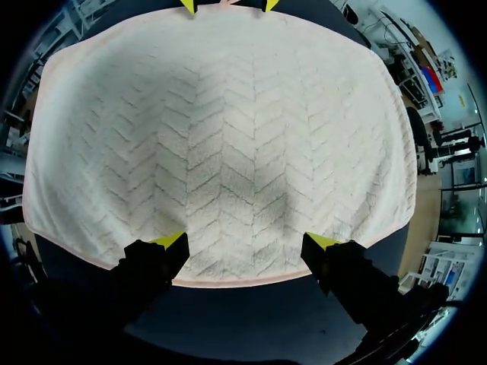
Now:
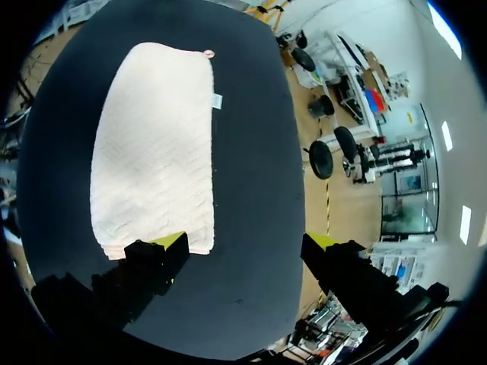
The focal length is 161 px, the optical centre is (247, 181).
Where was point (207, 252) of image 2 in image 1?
[301, 274]
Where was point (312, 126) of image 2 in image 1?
hidden
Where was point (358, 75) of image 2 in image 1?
[411, 52]
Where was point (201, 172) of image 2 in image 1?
[298, 133]
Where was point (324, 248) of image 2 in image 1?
on the gripper
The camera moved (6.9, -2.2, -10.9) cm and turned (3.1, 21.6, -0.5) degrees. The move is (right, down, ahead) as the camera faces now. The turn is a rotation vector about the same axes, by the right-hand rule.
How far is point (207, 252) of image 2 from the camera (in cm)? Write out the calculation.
Match in image 1: (301, 274)
Lens distortion: too large to triangulate
Depth ≈ 24.4 cm
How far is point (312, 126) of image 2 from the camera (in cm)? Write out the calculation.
Match in image 1: hidden, so can't triangulate
Depth ≈ 160.8 cm
